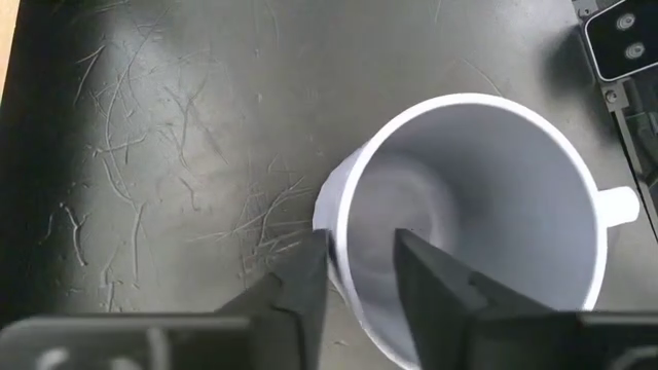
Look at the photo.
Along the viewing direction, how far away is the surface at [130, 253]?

Approximately 161 mm.

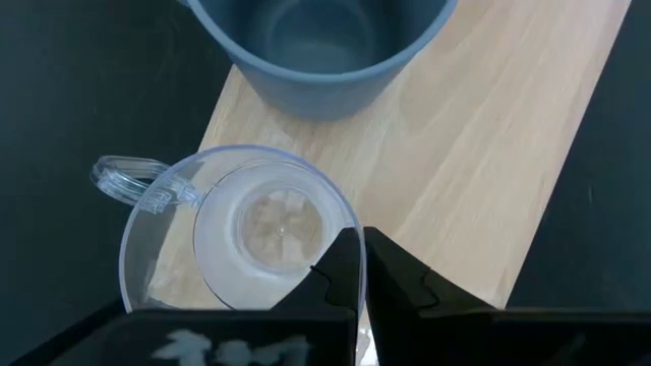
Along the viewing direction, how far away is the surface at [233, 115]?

Approximately 184 mm.

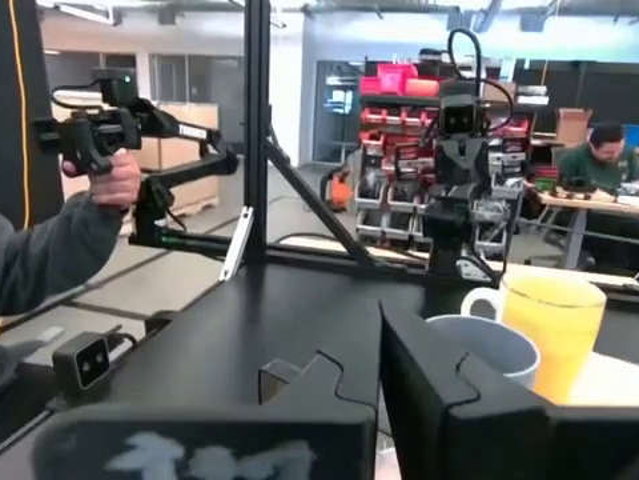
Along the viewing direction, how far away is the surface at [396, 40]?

Approximately 4313 mm.

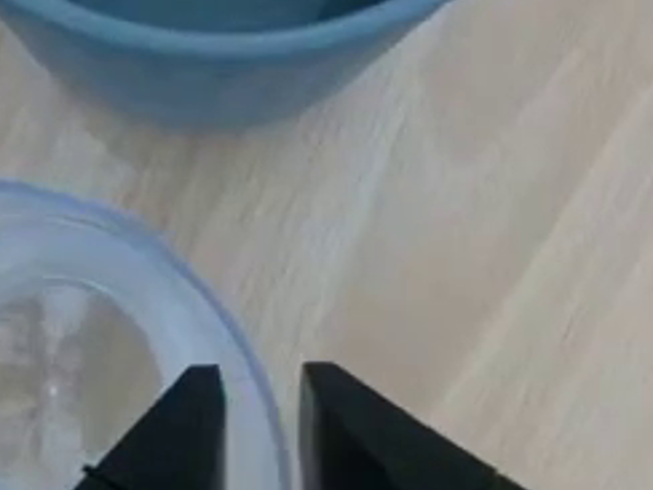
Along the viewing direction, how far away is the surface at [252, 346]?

Approximately 176 mm.

